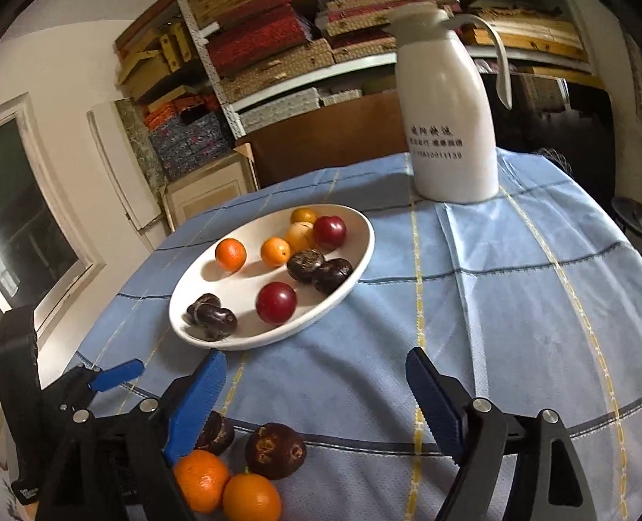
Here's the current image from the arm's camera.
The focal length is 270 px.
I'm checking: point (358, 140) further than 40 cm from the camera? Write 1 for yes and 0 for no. 1
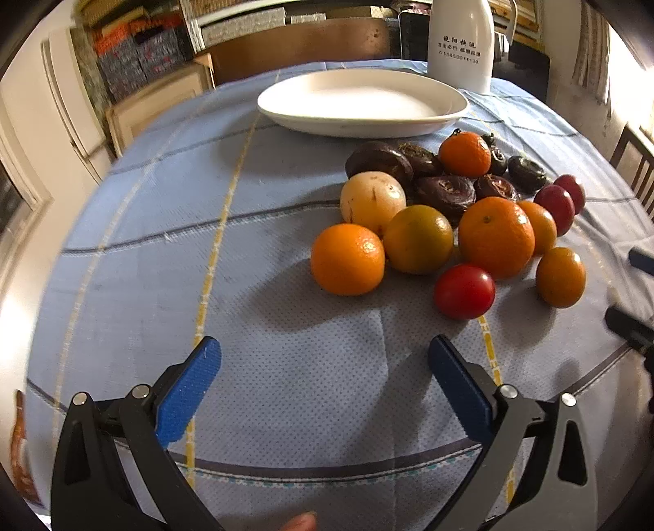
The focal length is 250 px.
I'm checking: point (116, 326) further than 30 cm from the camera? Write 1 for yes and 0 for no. 0
